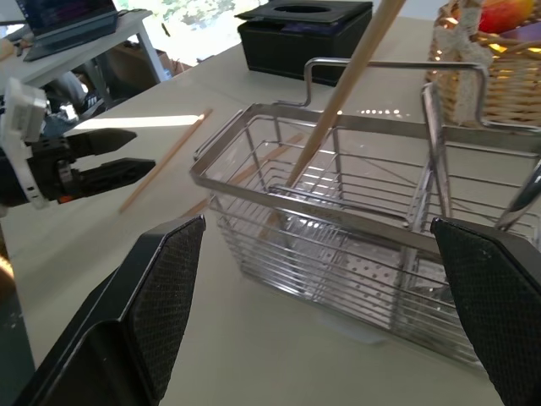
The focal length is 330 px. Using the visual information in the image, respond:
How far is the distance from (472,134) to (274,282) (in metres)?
0.192

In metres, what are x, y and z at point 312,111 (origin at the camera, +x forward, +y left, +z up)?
(0.226, -0.032, 0.063)

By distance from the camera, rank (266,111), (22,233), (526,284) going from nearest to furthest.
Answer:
1. (526,284)
2. (266,111)
3. (22,233)

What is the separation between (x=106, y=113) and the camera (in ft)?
2.092

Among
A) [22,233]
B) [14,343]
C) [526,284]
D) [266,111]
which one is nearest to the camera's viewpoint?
[526,284]

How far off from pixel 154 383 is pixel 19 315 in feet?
1.245

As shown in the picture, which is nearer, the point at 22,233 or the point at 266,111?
the point at 266,111

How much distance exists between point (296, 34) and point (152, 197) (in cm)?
34.0

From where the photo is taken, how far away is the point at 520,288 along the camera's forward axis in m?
0.065

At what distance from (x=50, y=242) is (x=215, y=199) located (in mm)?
292

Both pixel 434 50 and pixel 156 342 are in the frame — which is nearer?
pixel 156 342

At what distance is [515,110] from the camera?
1.147ft

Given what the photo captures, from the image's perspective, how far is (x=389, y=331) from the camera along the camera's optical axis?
0.254 metres

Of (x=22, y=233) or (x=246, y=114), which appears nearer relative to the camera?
(x=246, y=114)

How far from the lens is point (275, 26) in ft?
1.857

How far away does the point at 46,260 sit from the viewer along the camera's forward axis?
0.392 meters

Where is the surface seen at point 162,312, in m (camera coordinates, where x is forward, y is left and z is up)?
(0.070, 0.022, -0.023)

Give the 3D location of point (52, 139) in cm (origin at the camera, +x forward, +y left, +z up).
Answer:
(32.1, 20.6, 6.3)

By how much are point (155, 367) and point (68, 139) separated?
0.349 metres

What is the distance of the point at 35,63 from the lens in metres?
1.143

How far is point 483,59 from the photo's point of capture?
1.073ft

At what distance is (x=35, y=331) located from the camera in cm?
32.7
